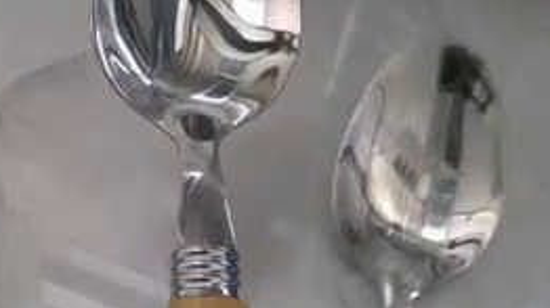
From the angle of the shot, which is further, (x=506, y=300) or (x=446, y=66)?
(x=446, y=66)

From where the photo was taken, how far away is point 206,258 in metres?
0.115

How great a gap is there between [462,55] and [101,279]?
116 millimetres

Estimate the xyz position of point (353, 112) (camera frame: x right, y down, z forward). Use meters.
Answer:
(0.020, -0.011, 0.196)

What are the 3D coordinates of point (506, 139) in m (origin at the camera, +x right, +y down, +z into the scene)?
(0.061, -0.003, 0.201)

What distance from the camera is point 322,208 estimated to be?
0.612ft

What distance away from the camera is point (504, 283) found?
0.582ft

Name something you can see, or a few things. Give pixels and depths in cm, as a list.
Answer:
- orange-handled spoon (204, 139): 13.7 cm

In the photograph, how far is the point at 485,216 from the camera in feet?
0.601

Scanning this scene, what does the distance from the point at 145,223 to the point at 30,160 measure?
1.68 inches

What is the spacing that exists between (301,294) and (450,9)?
0.103 metres

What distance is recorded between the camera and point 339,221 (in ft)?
0.602

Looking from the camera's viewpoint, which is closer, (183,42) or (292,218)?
(183,42)

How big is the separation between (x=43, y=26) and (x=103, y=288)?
0.097m

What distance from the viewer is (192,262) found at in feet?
0.374

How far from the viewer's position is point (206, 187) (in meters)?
0.128

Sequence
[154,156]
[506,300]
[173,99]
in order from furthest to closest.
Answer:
[154,156] → [506,300] → [173,99]

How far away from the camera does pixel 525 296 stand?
176 millimetres
